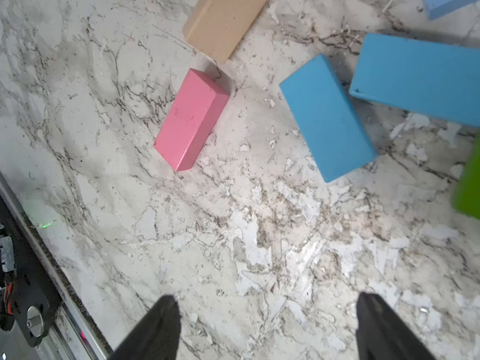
The Euclidean distance from the gripper fingertips to the pink block is 5.0 inches.
